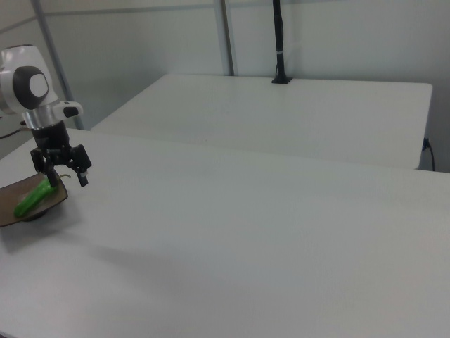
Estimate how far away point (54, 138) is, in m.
1.001
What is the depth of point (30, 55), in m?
0.924
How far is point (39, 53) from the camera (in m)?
0.953
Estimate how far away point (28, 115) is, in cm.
96.6
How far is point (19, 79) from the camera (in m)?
0.855
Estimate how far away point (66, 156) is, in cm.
103.2
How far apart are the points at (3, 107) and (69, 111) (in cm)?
16.0
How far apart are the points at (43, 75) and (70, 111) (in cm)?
10.9
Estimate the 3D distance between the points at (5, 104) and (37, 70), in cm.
10.7
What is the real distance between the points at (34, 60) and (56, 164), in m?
0.255
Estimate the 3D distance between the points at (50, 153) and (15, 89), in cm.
22.7
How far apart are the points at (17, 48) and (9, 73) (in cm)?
8.8
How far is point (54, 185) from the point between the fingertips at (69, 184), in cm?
4.5
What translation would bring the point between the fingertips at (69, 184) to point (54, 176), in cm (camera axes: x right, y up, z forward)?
-4.4, 2.1, 1.1
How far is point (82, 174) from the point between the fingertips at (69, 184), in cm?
6.4
